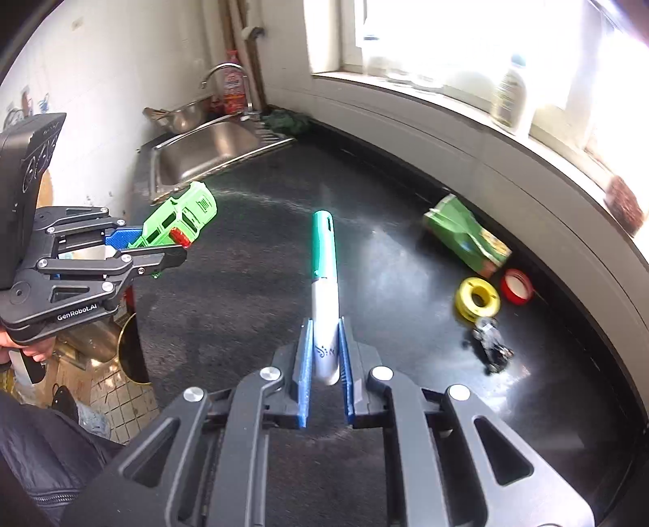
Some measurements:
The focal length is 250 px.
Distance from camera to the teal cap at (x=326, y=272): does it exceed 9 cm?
Yes.
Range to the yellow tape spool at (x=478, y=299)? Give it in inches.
11 in.
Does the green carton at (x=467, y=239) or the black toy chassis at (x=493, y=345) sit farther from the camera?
The green carton.
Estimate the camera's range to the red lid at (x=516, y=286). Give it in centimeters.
27 cm.
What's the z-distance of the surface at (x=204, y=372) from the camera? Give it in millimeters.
242 mm.
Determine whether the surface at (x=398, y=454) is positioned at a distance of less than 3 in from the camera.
Yes.
